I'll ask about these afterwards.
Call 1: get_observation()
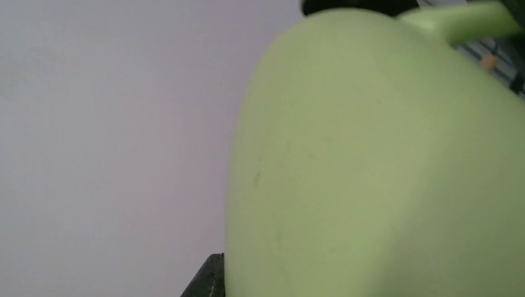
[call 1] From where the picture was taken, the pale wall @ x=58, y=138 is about 42.7 centimeters away.
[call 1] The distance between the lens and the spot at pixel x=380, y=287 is 5.2 centimeters.
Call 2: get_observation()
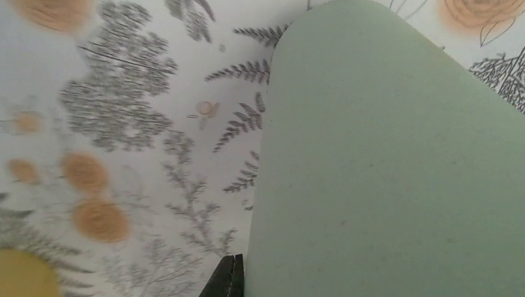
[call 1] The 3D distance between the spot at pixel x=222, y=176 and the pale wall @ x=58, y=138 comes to 22.3 centimeters.
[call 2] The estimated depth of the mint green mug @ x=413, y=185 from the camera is 5.6 centimeters.
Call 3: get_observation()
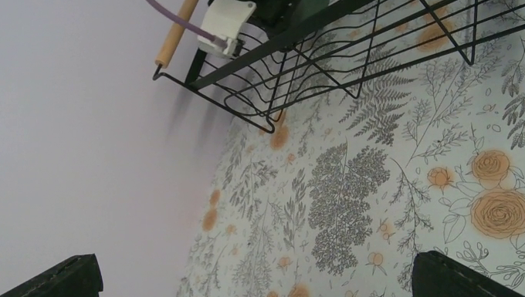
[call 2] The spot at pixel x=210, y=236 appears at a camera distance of 22.7 centimeters.
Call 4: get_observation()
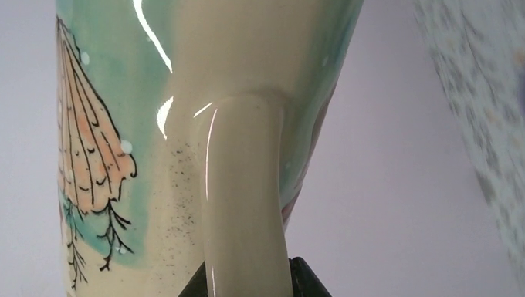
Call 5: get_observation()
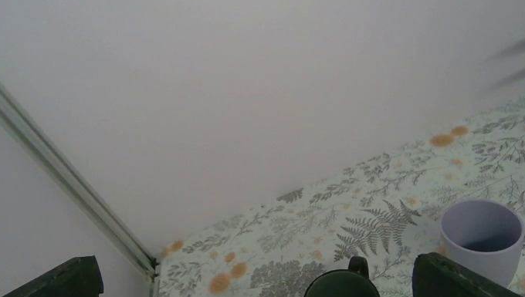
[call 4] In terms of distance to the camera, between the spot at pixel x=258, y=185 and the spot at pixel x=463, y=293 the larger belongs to the spot at pixel x=463, y=293.
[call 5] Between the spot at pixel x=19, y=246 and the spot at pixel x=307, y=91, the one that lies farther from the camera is the spot at pixel x=307, y=91.
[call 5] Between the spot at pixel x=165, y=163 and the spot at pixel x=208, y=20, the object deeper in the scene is the spot at pixel x=165, y=163.
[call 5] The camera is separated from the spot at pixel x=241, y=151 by 62.6 centimeters.
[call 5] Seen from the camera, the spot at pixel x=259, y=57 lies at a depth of 54.1 centimeters.
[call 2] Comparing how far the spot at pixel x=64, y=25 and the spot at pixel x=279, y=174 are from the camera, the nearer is the spot at pixel x=279, y=174.
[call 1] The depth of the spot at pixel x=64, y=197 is 41.1 centimeters.
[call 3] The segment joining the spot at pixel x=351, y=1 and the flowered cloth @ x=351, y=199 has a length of 20.1 centimeters.
